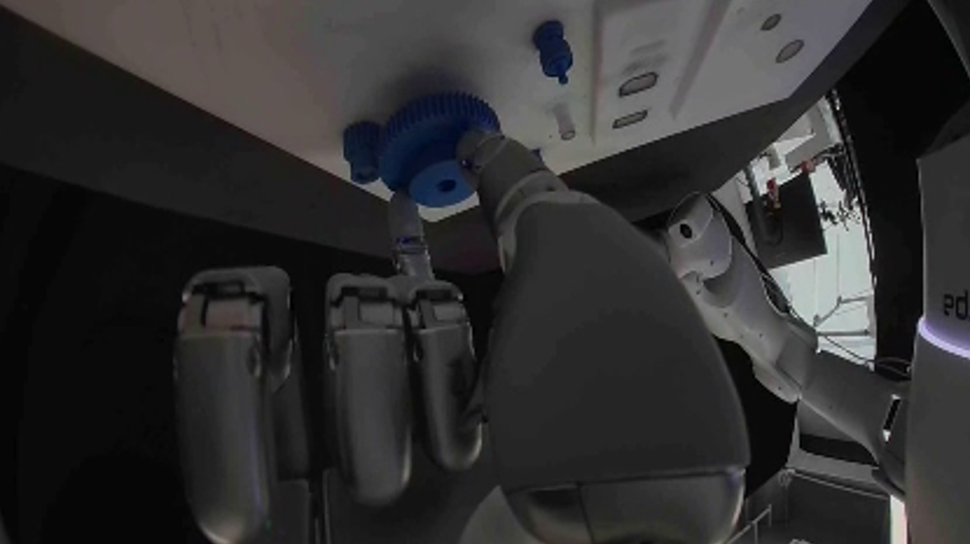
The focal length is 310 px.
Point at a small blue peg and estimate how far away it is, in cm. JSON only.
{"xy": [552, 45], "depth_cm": 11.8}
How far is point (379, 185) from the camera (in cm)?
21.7
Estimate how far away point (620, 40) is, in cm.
12.4
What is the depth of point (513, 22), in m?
0.115
